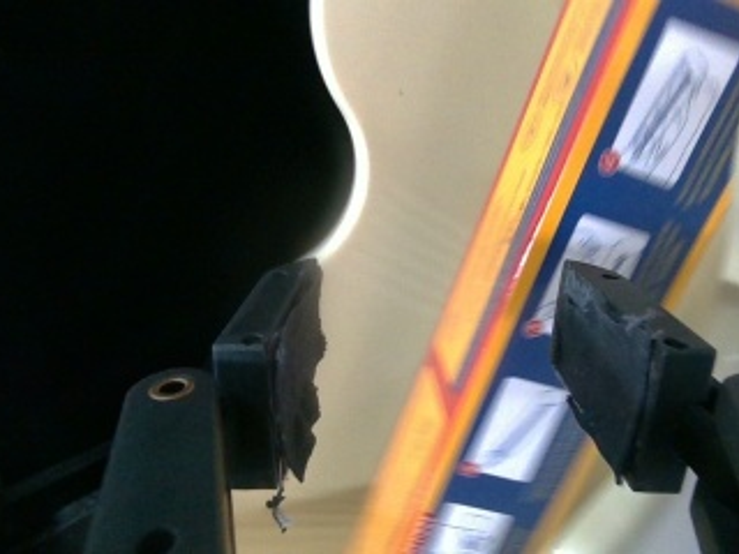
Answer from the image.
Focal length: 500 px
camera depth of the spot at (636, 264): 12.3 centimetres
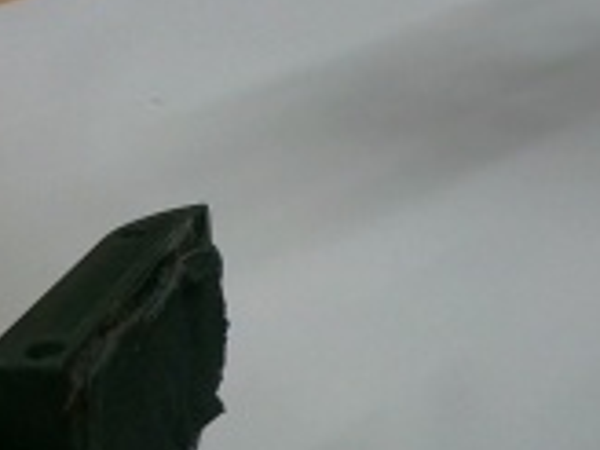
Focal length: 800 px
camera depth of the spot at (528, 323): 23.6 centimetres
